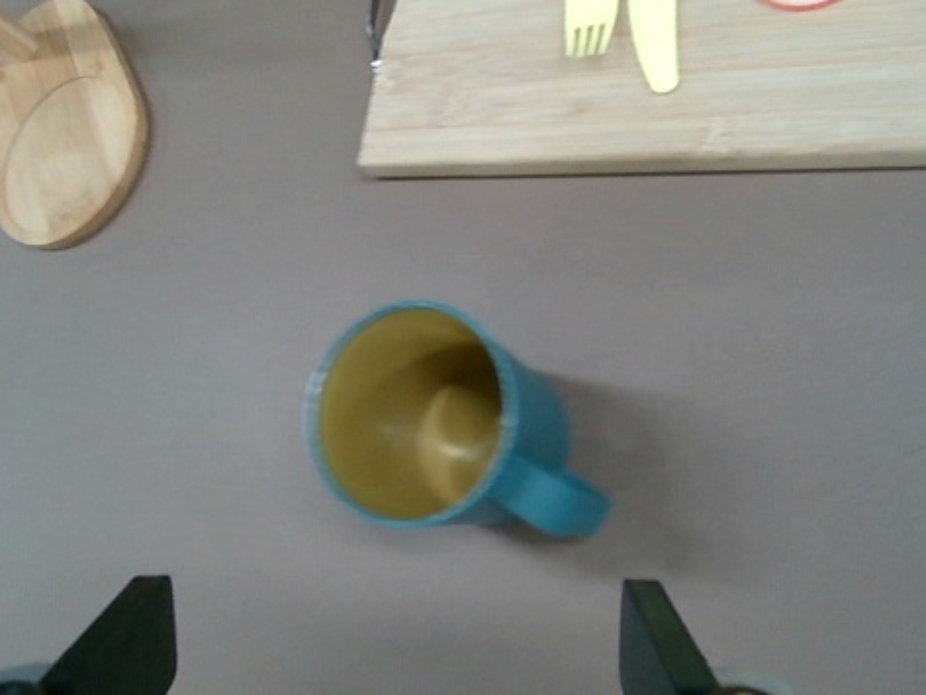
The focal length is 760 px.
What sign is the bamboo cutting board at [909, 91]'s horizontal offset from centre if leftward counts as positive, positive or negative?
Negative
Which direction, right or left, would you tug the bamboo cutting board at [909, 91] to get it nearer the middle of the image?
Left
